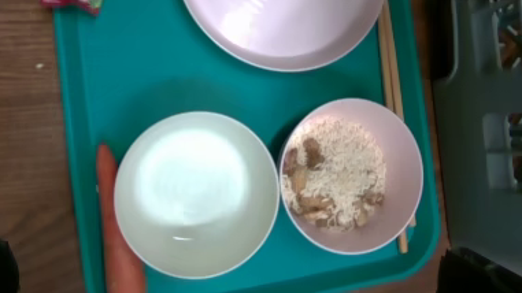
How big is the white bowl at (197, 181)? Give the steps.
Real span ≈ 11.9 cm
Opposite edges: (197, 112), (197, 278)
Span in the image = 278 − 112 = 166 px
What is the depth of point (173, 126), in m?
0.33
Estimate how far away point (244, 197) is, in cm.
35.7
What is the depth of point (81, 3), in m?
0.34
